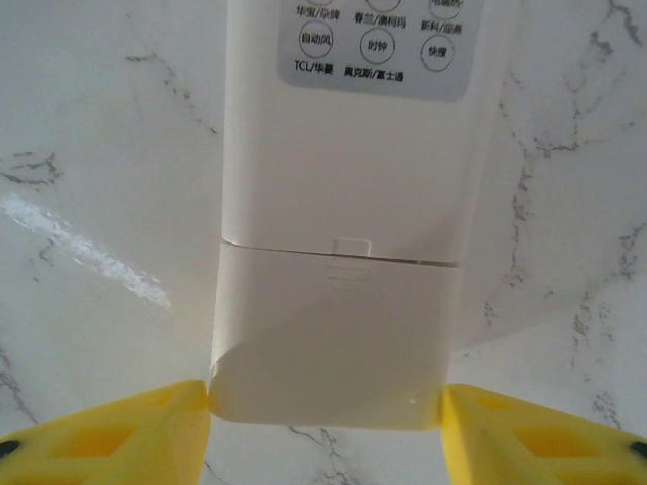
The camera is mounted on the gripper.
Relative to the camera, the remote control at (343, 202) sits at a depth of 3.2 in.
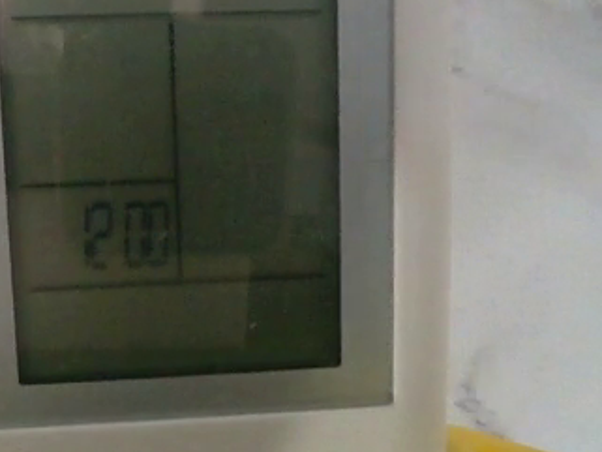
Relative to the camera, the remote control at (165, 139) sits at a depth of 2.7 in.
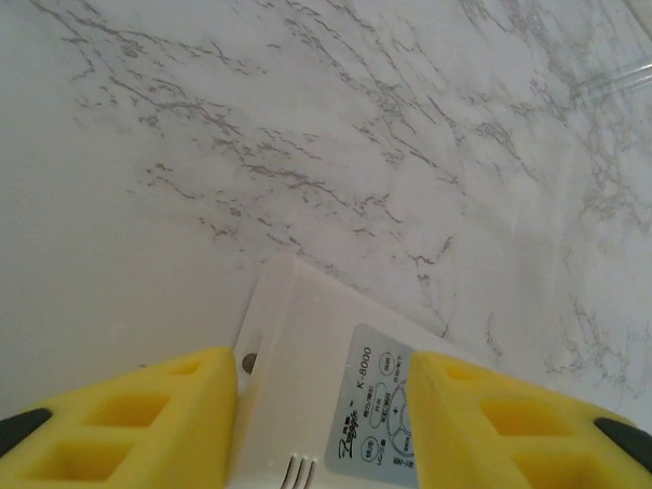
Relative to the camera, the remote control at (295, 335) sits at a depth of 3.9 in.
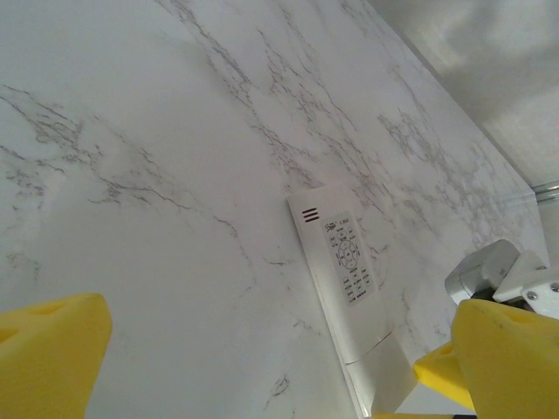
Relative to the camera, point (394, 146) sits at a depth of 14.3 in.
